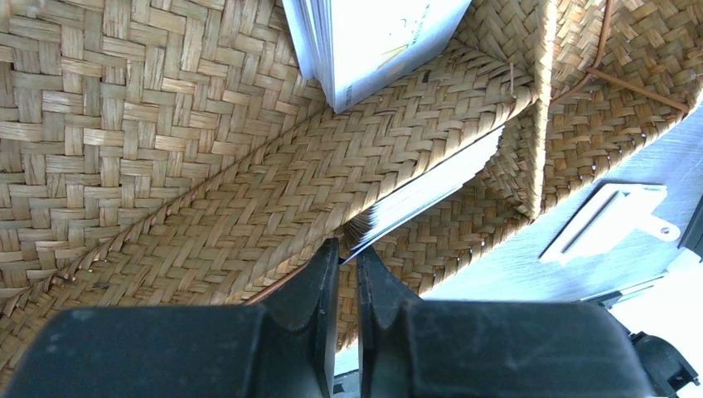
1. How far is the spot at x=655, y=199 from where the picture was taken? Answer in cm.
About 40.5 cm
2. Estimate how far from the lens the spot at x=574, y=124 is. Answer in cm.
About 20.7 cm
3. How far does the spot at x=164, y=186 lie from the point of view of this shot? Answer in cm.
About 14.8 cm
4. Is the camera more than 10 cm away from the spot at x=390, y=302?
No
